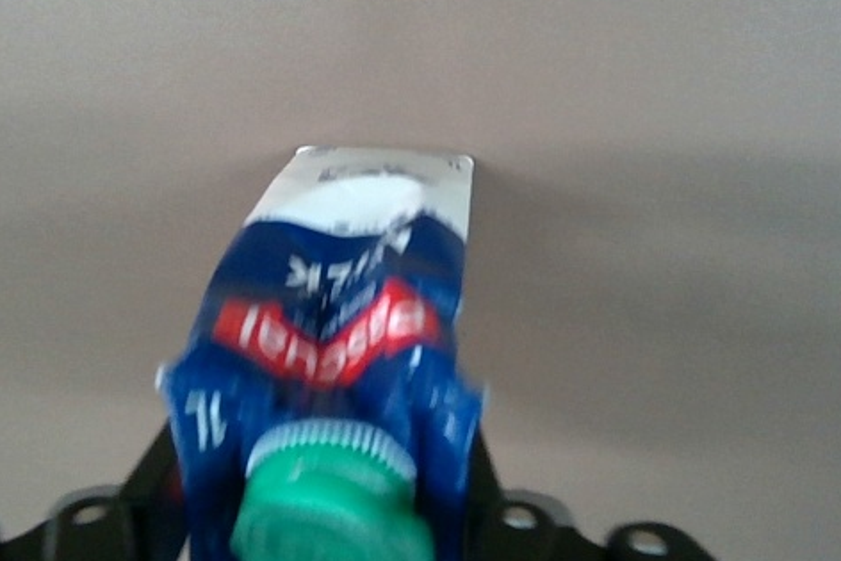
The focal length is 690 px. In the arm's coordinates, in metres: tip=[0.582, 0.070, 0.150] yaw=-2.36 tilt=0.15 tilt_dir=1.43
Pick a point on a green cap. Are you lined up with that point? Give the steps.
Green cap: pixel (334, 531)
Where the gripper would land: (327, 454)
Error right in the picture ≈ 0.011 m
Error up in the picture ≈ 0.021 m (measured in the arm's xy plane; from this camera angle, the point appears below the landing spot)
Picture right, in the arm's axes = (cos(yaw), sin(yaw)) = (cos(-2.36), sin(-2.36)) = (-0.710, -0.704)
Picture up, in the arm's axes = (-sin(yaw), cos(yaw)) = (0.704, -0.710)
Move = error right · picture right + error up · picture up = 0.011 · (-0.710, -0.704) + 0.021 · (0.704, -0.710) = (0.007, -0.023) m
Goal = tip + move = (0.582, 0.070) + (0.007, -0.023) = (0.589, 0.047) m
Distance to move = √(0.007² + (-0.023)²) = 0.024 m
Lined up (within 0.02 m)? 0.024 ≥ 0.02, so no
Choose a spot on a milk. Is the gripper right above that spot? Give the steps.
Milk: pixel (334, 342)
Where the gripper would land: (327, 454)
Error right in the picture ≈ 0.007 m
Error up in the picture ≈ 0.041 m
Picture right, in the arm's axes = (cos(yaw), sin(yaw)) = (cos(-2.36), sin(-2.36)) = (-0.710, -0.704)
Picture up, in the arm's axes = (-sin(yaw), cos(yaw)) = (0.704, -0.710)
Move = error right · picture right + error up · picture up = 0.007 · (-0.710, -0.704) + 0.041 · (0.704, -0.710) = (0.024, -0.034) m
Goal = tip + move = (0.582, 0.070) + (0.024, -0.034) = (0.606, 0.036) m
Distance to move = √(0.024² + (-0.034)²) = 0.042 m
Lined up (within 0.02 m)? 0.042 ≥ 0.02, so no
